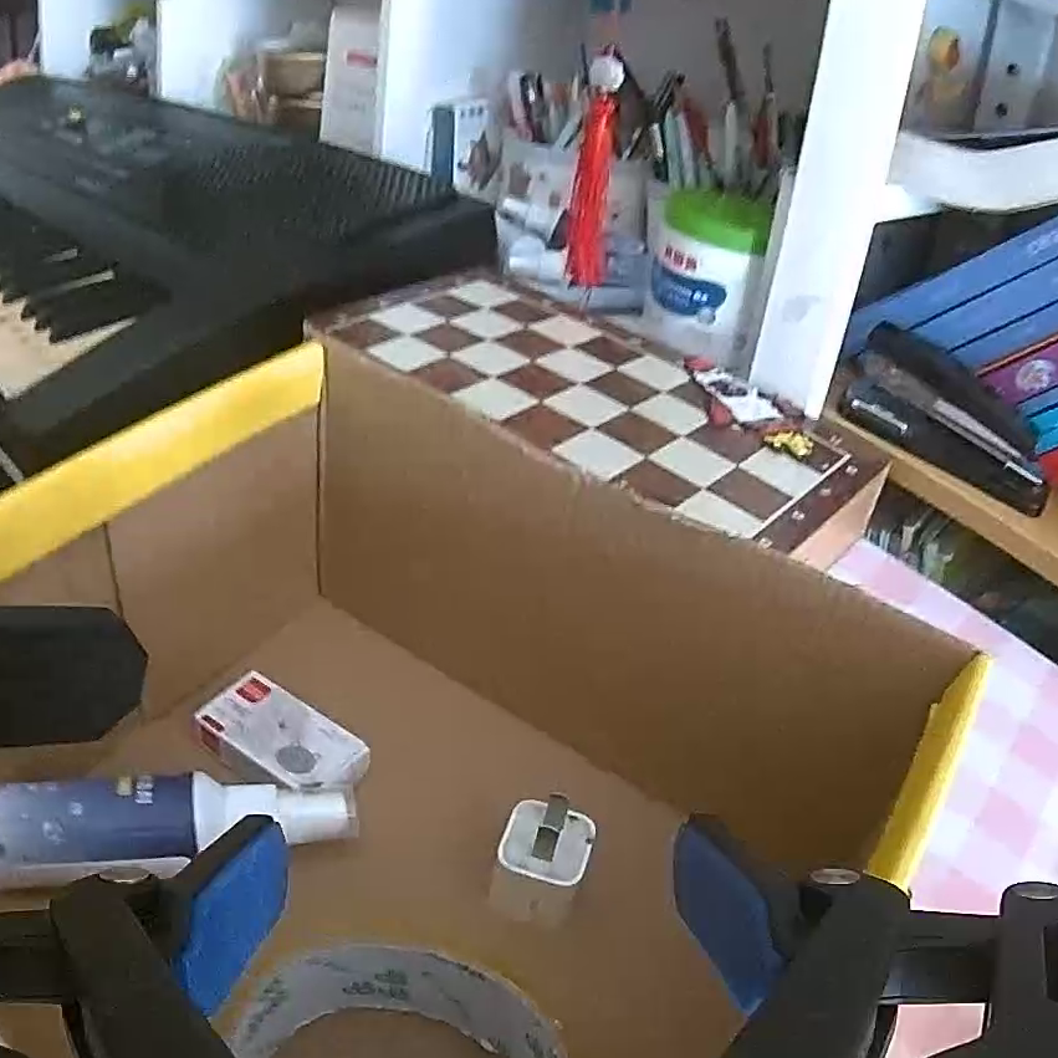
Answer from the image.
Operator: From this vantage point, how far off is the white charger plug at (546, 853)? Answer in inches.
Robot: It's roughly 10 in from the lens.
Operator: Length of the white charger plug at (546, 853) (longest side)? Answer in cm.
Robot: around 4 cm
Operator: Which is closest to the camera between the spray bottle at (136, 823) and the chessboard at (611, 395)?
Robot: The spray bottle is closer to the camera.
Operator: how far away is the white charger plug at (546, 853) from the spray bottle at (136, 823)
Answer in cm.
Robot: It's about 12 cm.
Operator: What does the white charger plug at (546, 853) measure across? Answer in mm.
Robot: Just about 27 mm.
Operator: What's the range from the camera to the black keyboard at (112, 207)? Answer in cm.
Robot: The depth is 63 cm.
